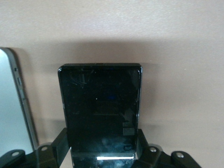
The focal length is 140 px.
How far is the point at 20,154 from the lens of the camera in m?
0.102

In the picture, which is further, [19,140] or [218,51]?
[19,140]

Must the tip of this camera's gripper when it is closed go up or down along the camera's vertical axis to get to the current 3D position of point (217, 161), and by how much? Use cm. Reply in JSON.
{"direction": "down", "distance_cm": 2.9}

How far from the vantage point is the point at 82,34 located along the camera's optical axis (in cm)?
12.3

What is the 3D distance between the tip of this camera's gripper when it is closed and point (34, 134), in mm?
85

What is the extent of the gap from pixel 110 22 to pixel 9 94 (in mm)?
127

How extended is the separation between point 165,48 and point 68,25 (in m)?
0.090

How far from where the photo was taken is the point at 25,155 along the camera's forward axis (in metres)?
0.110

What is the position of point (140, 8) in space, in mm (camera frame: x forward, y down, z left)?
(112, -64, -23)

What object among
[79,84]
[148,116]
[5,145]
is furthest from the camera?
[5,145]

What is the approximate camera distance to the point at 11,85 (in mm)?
138

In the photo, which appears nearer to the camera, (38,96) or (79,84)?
(79,84)

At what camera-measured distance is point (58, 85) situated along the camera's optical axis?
0.462 feet

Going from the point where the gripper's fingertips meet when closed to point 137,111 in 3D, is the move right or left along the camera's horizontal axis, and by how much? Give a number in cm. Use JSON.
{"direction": "right", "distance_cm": 3.3}

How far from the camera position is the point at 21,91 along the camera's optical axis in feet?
0.473

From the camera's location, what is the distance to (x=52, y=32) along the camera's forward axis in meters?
0.124

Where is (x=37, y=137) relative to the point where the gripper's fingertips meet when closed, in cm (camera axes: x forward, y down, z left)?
(0.2, 0.5, 8.2)

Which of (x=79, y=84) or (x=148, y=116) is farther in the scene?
(x=148, y=116)

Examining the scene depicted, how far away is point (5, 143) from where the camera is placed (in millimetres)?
165

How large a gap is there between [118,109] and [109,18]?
8.0 cm

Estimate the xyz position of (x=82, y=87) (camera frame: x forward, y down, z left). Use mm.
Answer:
(118, 2, 26)

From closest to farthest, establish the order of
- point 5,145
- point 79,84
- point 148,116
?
point 79,84 < point 148,116 < point 5,145

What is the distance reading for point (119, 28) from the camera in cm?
11.8

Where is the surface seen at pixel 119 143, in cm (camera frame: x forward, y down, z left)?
(13.5, 6.0, -0.7)

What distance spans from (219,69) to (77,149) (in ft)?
0.513

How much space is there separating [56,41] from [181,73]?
121 millimetres
